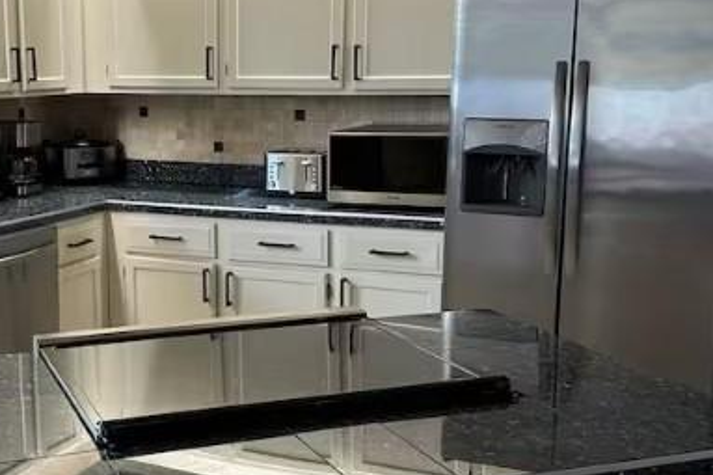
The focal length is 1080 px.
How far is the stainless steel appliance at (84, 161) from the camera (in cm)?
534.8
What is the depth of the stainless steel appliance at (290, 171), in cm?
479.7
